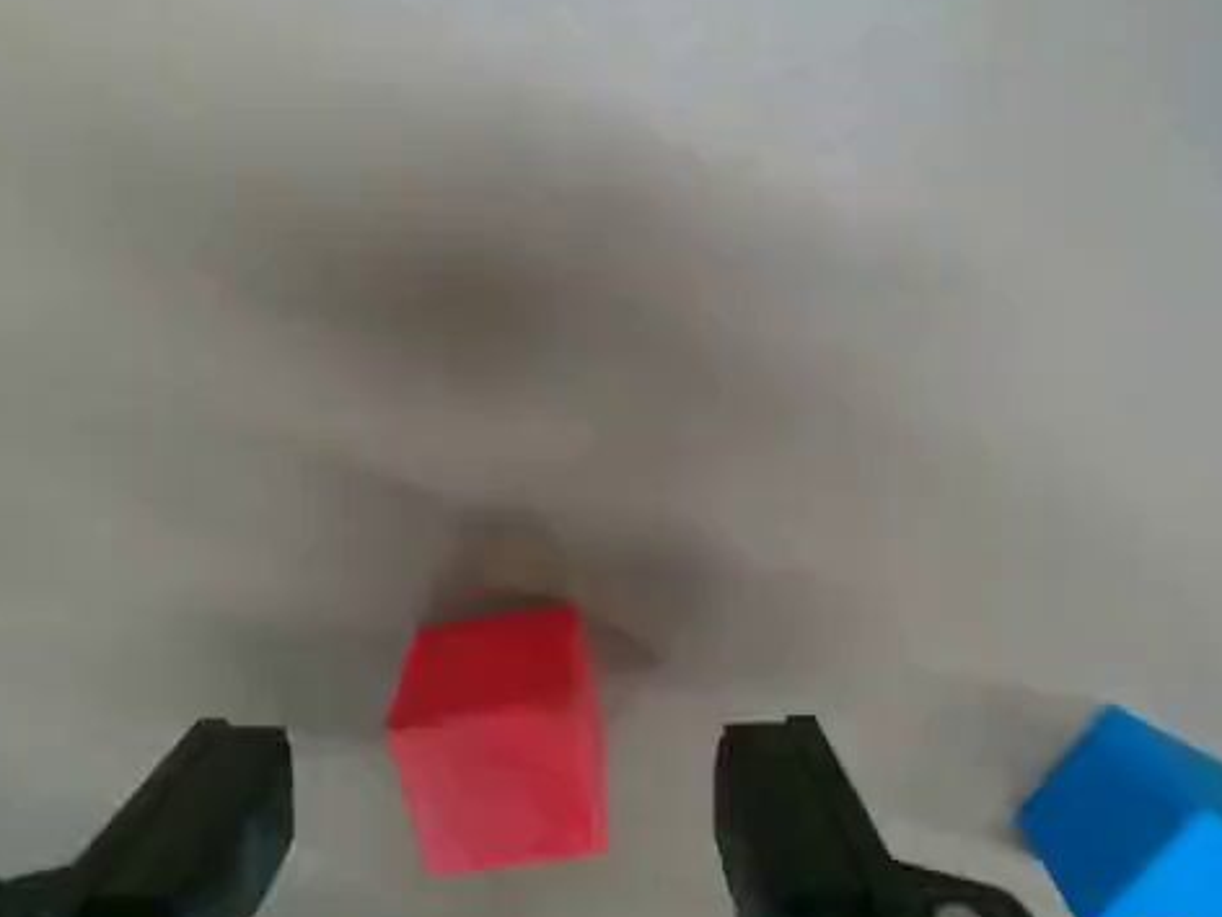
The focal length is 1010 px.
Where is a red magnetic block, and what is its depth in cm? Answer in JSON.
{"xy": [498, 734], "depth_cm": 17.6}
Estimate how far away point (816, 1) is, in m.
0.170
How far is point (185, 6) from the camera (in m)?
0.170
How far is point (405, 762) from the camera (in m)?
0.179
